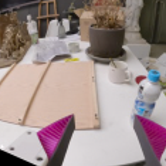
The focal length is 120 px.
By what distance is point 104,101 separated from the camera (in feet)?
1.574

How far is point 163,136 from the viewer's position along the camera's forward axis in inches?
3.46

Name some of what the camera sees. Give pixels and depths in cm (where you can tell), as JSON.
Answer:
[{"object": "potted plant", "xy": [107, 37], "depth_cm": 64.2}, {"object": "white table", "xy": [102, 128], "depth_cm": 38.1}, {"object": "white cup", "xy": [118, 71], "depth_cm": 52.7}, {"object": "clear water bottle", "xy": [149, 94]}]

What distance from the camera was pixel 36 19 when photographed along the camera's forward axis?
2407 millimetres

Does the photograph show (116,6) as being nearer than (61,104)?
No

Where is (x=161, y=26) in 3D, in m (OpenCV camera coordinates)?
(2.201, -1.623, 2.774)

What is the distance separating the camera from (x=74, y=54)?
0.858 m

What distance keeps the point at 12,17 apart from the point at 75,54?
68.7cm

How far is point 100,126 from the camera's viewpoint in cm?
38.6

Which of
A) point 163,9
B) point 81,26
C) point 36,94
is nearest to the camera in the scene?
point 36,94

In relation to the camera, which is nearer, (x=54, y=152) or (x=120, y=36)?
(x=54, y=152)

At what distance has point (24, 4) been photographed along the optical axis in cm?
211.8

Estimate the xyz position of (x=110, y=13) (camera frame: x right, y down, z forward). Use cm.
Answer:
(14.5, -40.5, 63.0)

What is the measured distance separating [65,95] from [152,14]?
3.369 metres

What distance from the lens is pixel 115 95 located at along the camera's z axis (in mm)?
499

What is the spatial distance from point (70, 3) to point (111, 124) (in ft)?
8.667

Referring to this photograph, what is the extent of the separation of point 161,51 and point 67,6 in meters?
2.604

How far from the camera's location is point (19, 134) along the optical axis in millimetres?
366
